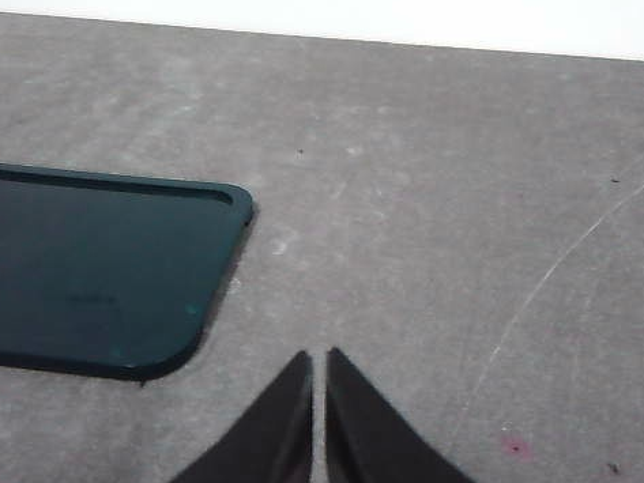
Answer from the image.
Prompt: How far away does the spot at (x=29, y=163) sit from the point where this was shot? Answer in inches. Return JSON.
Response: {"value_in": 16.9}

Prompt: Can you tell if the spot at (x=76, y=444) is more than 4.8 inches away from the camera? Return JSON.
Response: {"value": true}

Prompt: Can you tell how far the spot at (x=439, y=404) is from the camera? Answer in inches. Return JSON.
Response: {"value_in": 10.5}

